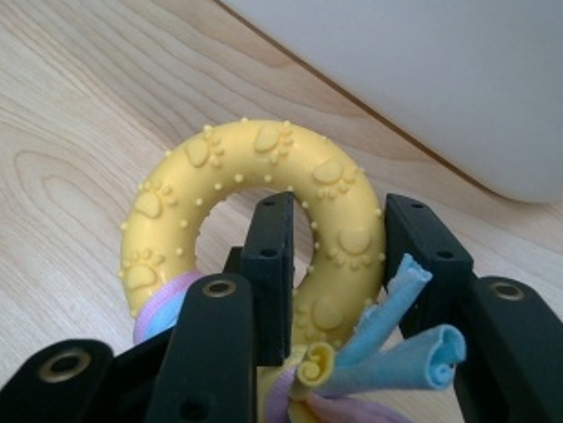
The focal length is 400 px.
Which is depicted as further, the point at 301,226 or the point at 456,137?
the point at 301,226

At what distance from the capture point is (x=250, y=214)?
0.184m

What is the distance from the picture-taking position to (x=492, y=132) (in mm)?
142

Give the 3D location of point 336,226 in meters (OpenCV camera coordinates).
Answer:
(0.014, 0.004, 0.100)

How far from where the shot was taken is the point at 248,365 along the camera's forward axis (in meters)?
0.056

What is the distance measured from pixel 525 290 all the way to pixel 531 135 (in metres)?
0.086

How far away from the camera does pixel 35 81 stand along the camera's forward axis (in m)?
0.217

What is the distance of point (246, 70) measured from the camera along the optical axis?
8.31 inches

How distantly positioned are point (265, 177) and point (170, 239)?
0.030m

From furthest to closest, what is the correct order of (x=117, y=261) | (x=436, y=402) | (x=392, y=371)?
(x=117, y=261) > (x=436, y=402) > (x=392, y=371)

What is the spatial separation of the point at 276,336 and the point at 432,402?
0.107 meters

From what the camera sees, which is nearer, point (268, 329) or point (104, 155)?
point (268, 329)

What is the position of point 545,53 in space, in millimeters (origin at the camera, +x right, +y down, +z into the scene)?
(74, -44, 105)

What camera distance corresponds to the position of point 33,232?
0.614 feet

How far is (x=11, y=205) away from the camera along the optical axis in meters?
0.193

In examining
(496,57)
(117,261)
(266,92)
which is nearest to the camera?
(496,57)

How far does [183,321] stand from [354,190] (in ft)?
0.186

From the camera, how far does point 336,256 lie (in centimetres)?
9.9

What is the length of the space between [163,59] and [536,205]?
0.661 ft

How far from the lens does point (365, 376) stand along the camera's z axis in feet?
0.225

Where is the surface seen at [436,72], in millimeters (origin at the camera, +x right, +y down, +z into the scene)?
(56, -51, 140)

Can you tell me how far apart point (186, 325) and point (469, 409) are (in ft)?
0.172
